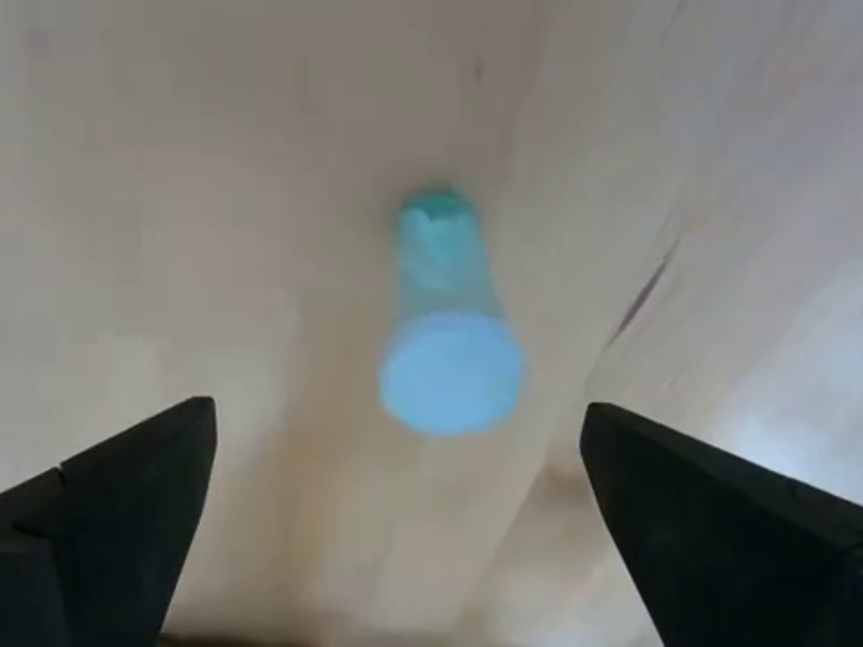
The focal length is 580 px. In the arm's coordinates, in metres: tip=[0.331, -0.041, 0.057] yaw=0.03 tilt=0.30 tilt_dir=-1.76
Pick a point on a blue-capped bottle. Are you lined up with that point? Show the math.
Blue-capped bottle: pixel (448, 336)
Where the gripper would land: (402, 420)
Gap right in the image: about 0.007 m
Gap up in the image: about 0.019 m
Image right, in the arm's axes = (cos(yaw), sin(yaw)) = (cos(0.03), sin(0.03)) = (1.000, 0.030)
Image up, in the arm's axes = (-sin(yaw), cos(yaw)) = (-0.030, 1.000)
Move = gap right * image right + gap up * image up = 0.007 * (1.000, 0.030) + 0.019 * (-0.030, 1.000) = (0.006, 0.019) m
Goal = tip + move = (0.331, -0.041) + (0.006, 0.019) = (0.337, -0.022) m
Distance to move = sqrt(0.006^2 + 0.019^2) = 0.01992 m
Lined up (within 0.02 m)? 0.01992 < 0.02, so yes
